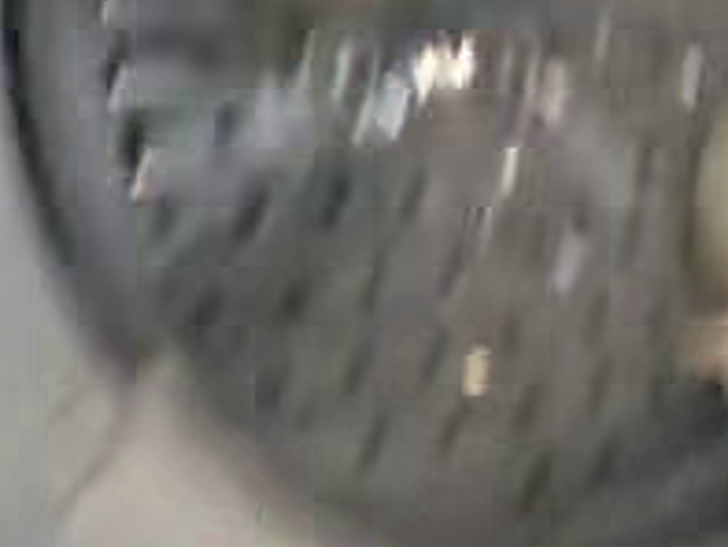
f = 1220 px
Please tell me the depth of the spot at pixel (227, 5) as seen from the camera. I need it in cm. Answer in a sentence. Along the camera's viewing axis, the spot at pixel (227, 5) is 34.2 centimetres out.
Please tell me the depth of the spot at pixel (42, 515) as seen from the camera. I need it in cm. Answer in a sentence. Along the camera's viewing axis, the spot at pixel (42, 515) is 46.7 centimetres out.
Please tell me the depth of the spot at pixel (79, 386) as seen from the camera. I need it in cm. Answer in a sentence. Along the camera's viewing axis, the spot at pixel (79, 386) is 47.4 centimetres out.
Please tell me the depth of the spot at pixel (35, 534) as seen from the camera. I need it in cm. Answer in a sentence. Along the camera's viewing axis, the spot at pixel (35, 534) is 46.7 centimetres out.
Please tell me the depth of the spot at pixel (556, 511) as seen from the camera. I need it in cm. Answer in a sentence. Along the camera's viewing axis, the spot at pixel (556, 511) is 36.4 centimetres out.
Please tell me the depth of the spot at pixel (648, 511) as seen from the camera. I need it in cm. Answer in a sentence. Along the camera's viewing axis, the spot at pixel (648, 511) is 35.9 centimetres out.
